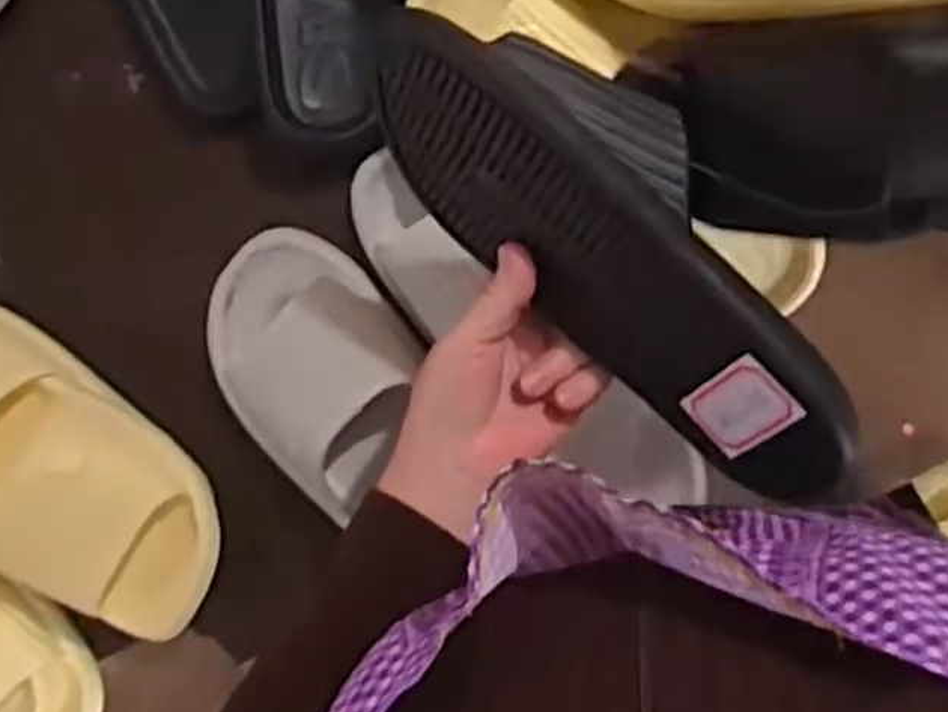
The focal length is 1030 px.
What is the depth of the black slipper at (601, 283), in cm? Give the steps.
Opposite edges: (387, 20), (854, 429)
Physical span across the view ≈ 28.5 cm
Apparent span = √((854 - 387)² + (429 - 20)²) = 621 px
Depth = focal length × physical span / apparent span = 1030 × 28.5 / 621 = 47.3 cm
